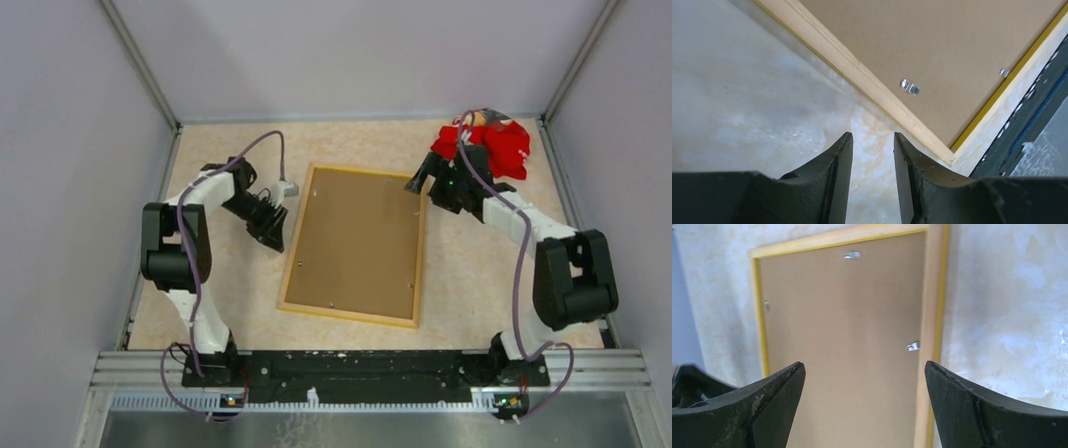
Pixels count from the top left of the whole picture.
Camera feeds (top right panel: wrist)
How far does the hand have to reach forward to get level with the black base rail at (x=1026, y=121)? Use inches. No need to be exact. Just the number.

5

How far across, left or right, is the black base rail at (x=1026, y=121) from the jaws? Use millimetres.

259 right

